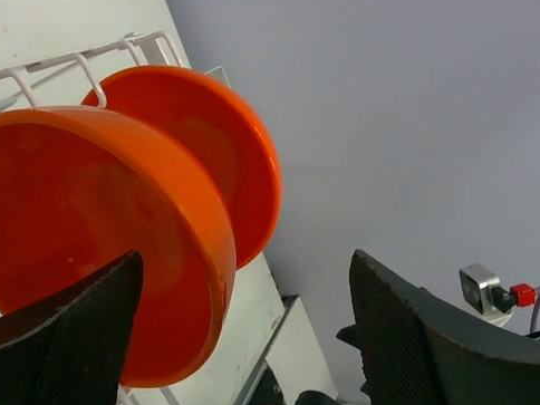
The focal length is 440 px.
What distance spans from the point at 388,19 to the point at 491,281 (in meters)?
0.425

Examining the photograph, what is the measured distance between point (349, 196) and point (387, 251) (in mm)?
127

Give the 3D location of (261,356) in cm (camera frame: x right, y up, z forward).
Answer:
(-1.5, -27.7, 78.0)

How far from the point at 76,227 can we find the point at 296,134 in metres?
0.629

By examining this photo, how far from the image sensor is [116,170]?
0.178 m

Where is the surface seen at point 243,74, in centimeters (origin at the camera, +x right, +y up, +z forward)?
(-4.7, 22.9, 77.6)

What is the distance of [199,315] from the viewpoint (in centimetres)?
16.4

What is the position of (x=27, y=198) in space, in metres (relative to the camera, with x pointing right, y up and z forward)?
(-0.097, 0.002, 0.172)

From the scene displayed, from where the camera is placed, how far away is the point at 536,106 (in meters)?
0.638

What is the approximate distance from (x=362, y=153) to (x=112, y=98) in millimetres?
604

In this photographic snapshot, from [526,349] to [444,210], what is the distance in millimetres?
727

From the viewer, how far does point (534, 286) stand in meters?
0.744

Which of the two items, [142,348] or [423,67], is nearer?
[142,348]

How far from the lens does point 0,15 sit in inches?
18.07

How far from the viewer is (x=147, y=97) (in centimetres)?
20.5

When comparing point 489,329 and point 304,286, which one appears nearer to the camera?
point 489,329

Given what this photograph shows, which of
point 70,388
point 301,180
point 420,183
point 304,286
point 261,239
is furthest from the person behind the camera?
point 304,286

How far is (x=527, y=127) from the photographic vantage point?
65.4 centimetres

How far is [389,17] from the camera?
2.179 ft

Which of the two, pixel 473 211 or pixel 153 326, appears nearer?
pixel 153 326

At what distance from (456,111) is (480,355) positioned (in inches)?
27.16

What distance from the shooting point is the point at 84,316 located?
0.099 meters

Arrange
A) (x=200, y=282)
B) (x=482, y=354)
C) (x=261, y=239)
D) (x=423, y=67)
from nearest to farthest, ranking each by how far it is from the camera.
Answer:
(x=482, y=354), (x=200, y=282), (x=261, y=239), (x=423, y=67)
